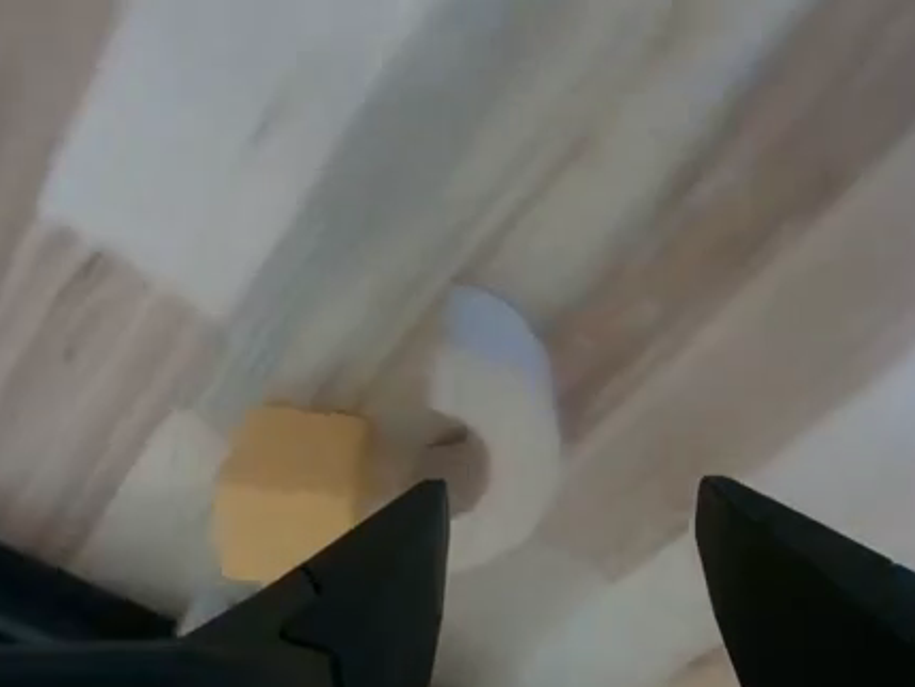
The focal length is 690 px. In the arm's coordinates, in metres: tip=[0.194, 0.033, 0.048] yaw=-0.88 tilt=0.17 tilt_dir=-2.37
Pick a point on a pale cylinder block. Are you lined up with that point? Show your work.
Pale cylinder block: pixel (500, 419)
Where the gripper would land: (548, 351)
Gap right in the image ≈ -0.011 m
Gap up in the image ≈ -0.009 m
Image right, in the arm's axes = (cos(yaw), sin(yaw)) = (cos(-0.88), sin(-0.88)) = (0.637, -0.771)
Image up, in the arm's axes = (-sin(yaw), cos(yaw)) = (0.771, 0.637)
Move = gap right · image right + gap up · image up = -0.011 · (0.637, -0.771) + (-0.009) · (0.771, 0.637) = (-0.014, 0.003) m
Target = tip + move = (0.194, 0.033) + (-0.014, 0.003) = (0.180, 0.036) m
Distance to move = √((-0.014)² + 0.003²) = 0.014 m
Lined up (within 0.02 m)? 0.014 < 0.02, so yes
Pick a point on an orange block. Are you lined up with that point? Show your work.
Orange block: pixel (291, 491)
Where the gripper would land: (548, 351)
Gap right in the image ≈ -0.058 m
Gap up in the image ≈ -0.023 m
Image right, in the arm's axes = (cos(yaw), sin(yaw)) = (cos(-0.88), sin(-0.88)) = (0.637, -0.771)
Image up, in the arm's axes = (-sin(yaw), cos(yaw)) = (0.771, 0.637)
Move = gap right · image right + gap up · image up = -0.058 · (0.637, -0.771) + (-0.023) · (0.771, 0.637) = (-0.055, 0.030) m
Target = tip + move = (0.194, 0.033) + (-0.055, 0.030) = (0.139, 0.063) m
Distance to move = √((-0.055)² + 0.030²) = 0.063 m
Lined up (within 0.02 m)? 0.063 ≥ 0.02, so no
